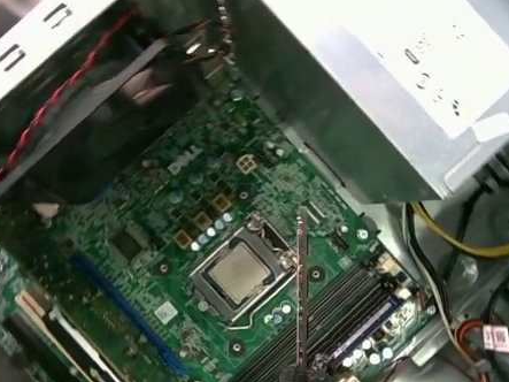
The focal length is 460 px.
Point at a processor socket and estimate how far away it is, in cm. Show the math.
Location: (251, 266)
Opposite edges: (212, 304), (281, 237)
Size in pixels = sqrt((281 - 212)^2 + (304 - 237)^2) = 96 px
Physical size: about 6.6 cm
Distance from the camera = focal length * physical size / size in pixels = 460 * 6.6 / 96 = 31.6 cm
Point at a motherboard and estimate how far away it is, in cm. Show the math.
Location: (141, 300)
Opposite edges: (33, 376), (342, 198)
Size in pixels = sqrt((342 - 33)^2 + (376 - 198)^2) = 357 px
Physical size: about 24.8 cm
Distance from the camera = focal length * physical size / size in pixels = 460 * 24.8 / 357 = 32.0 cm
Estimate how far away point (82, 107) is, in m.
0.175
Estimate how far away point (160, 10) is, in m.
0.200
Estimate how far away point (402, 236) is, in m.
0.332
